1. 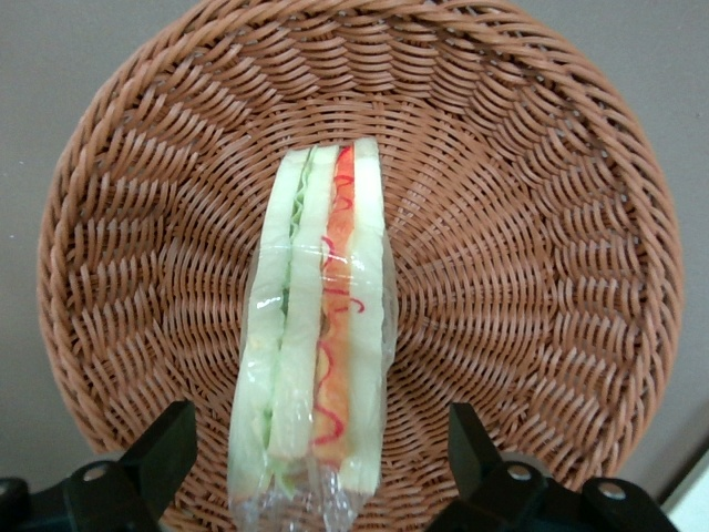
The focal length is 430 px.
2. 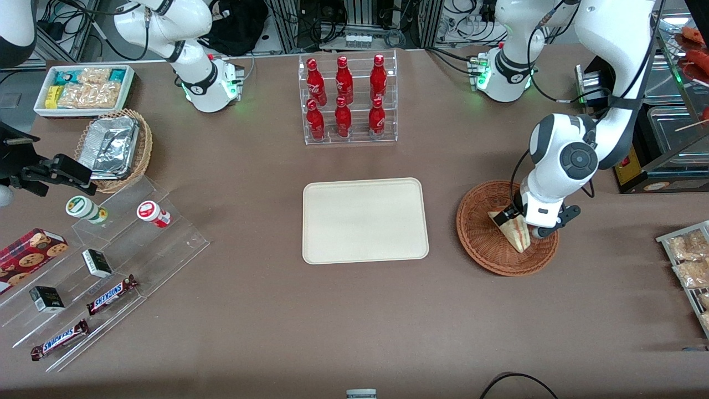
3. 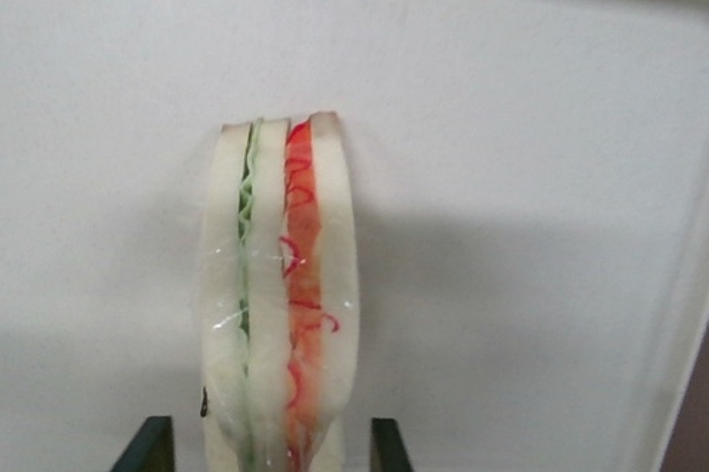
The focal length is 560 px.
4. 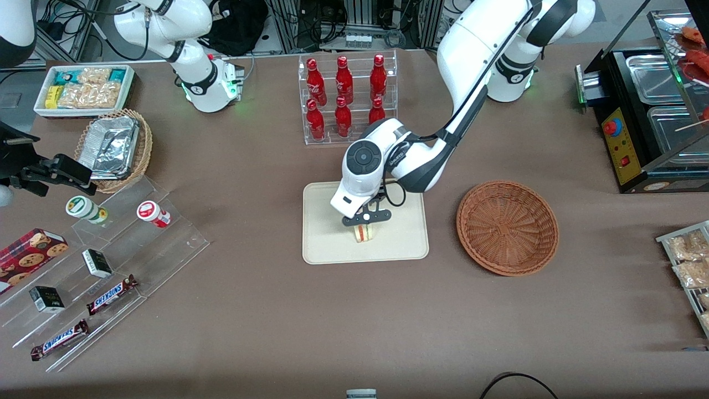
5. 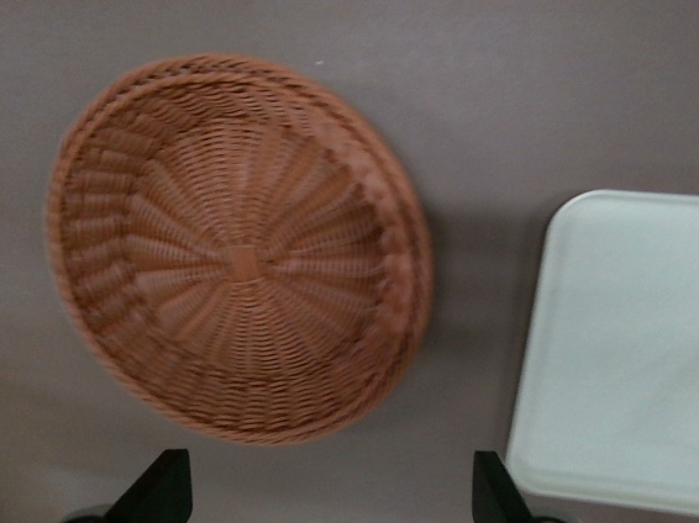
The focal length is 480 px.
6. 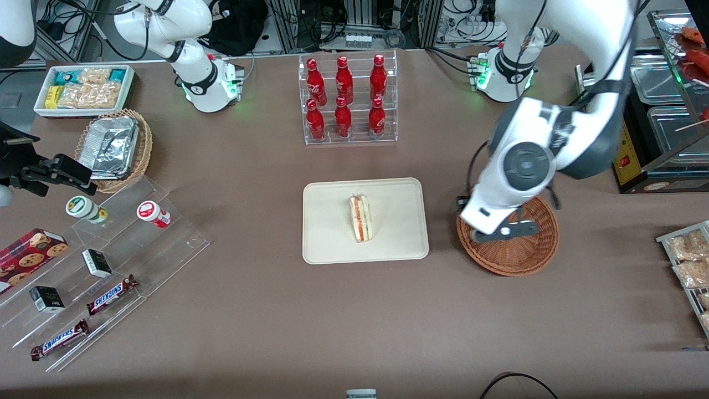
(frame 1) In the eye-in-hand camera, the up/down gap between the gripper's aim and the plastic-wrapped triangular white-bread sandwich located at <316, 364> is 2.6 cm up.
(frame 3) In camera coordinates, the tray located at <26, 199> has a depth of 22.2 cm.
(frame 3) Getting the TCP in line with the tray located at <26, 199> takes 10.4 cm to the left and 6.7 cm up.
